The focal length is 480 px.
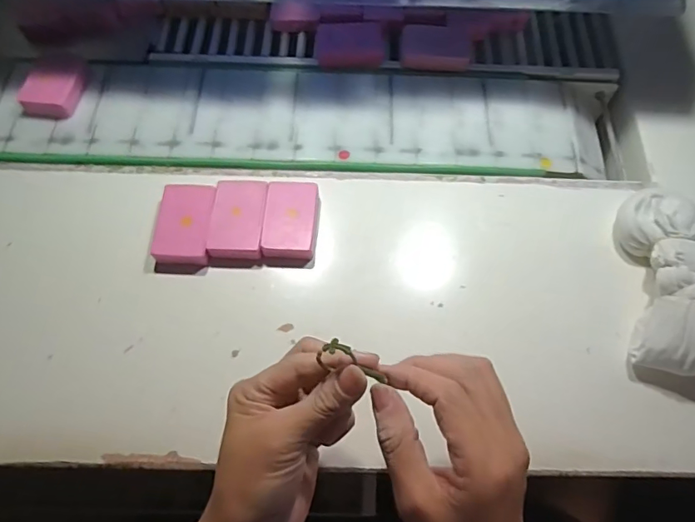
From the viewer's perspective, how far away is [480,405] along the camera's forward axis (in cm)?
24.7

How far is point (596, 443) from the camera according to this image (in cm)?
35.6

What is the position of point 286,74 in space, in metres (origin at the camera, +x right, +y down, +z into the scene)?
(-0.061, -0.190, 0.504)

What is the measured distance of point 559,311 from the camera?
1.333ft

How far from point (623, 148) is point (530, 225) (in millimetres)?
170

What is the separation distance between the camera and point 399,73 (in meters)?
0.51

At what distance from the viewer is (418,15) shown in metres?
0.53

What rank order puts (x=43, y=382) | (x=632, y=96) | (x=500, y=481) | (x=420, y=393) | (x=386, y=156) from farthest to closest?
(x=632, y=96)
(x=386, y=156)
(x=43, y=382)
(x=420, y=393)
(x=500, y=481)

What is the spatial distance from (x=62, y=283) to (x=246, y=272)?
150 mm

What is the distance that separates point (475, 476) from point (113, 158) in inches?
16.36

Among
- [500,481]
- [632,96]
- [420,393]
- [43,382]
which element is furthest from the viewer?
[632,96]

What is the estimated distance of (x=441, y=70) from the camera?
0.51 meters

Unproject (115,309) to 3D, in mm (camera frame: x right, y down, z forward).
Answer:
(-190, 40, 405)

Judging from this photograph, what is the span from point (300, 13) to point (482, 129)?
23.3 centimetres

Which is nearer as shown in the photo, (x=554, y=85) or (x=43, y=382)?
(x=43, y=382)

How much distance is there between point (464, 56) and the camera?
0.51m

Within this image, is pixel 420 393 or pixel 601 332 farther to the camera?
pixel 601 332

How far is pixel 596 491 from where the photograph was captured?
45.9 cm

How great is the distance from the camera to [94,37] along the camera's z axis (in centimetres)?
52.7

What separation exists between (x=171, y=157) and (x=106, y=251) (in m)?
0.10

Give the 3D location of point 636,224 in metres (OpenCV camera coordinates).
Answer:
(0.247, -0.031, 0.404)

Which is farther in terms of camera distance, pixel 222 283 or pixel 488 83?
pixel 488 83

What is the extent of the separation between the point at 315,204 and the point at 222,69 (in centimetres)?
19.6
